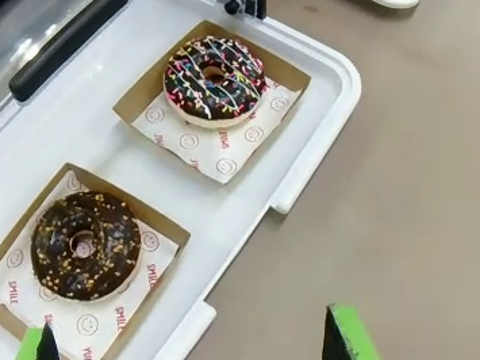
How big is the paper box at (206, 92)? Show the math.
True size: about 13.0 cm
Edges: (158, 60), (271, 136)
Size in pixels = sqrt((271 - 158)^2 + (136 - 60)^2) = 136 px
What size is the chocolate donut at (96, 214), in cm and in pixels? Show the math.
True size: about 8.8 cm
Edges: (85, 192), (85, 301)
Size in pixels = 301 - 192 = 109 px
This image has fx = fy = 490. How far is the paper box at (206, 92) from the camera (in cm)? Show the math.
Distance from the camera = focal length * true size / size in pixels = 490 * 13.0 / 136 = 46.8 cm
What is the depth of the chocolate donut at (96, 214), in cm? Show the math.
Distance from the camera = focal length * true size / size in pixels = 490 * 8.8 / 109 = 39.6 cm
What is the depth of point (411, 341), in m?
0.370
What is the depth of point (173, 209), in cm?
42.5
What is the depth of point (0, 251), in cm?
39.8
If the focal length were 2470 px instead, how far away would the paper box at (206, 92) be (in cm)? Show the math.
Distance from the camera = focal length * true size / size in pixels = 2470 * 13.0 / 136 = 236.1 cm
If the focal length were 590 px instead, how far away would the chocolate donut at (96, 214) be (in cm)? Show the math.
Distance from the camera = focal length * true size / size in pixels = 590 * 8.8 / 109 = 47.6 cm
